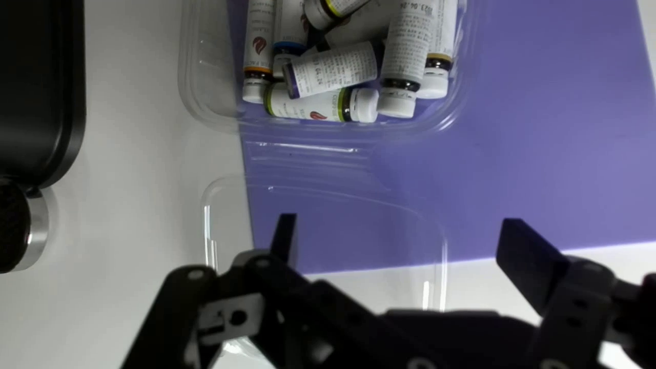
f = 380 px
**Question:** in the picture how much farther away point column 157, row 110 is than point column 572, row 127
Measure in centimetres. Answer in JSON.
**Answer:** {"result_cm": 12.8}

**Question:** Distance from point column 104, row 243 to point column 486, row 56? Measure in centimetres. Answer in JSON.
**Answer:** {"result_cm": 37.1}

**Question:** Give me the depth of point column 201, row 73. Measure in centimetres. Answer in JSON.
**Answer:** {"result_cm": 32.1}

**Question:** how far apart point column 576, row 195 and point column 572, row 127
Measure in centimetres. Answer in JSON.
**Answer:** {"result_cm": 3.9}

